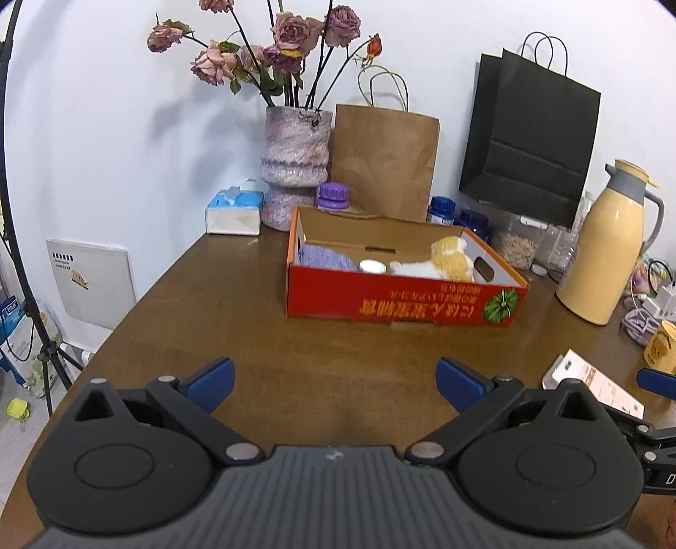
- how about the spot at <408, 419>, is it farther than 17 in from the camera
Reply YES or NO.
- NO.
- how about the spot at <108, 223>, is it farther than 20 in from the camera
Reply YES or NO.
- YES.
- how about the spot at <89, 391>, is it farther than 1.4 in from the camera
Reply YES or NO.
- YES.
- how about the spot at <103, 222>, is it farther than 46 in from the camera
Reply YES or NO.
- NO.
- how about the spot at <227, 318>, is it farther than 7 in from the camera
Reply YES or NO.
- YES.
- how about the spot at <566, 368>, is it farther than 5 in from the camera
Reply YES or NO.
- YES.
